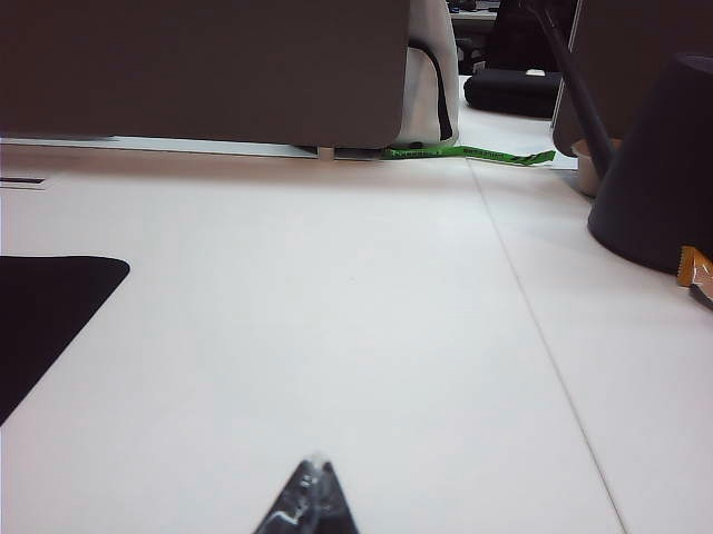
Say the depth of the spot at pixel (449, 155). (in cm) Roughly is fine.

75

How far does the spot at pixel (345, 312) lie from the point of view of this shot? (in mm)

396

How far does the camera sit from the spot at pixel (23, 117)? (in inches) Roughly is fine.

27

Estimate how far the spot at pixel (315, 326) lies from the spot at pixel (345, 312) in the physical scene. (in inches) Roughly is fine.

1

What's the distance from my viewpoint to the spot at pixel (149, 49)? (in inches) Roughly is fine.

25

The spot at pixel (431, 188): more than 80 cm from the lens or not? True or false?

False

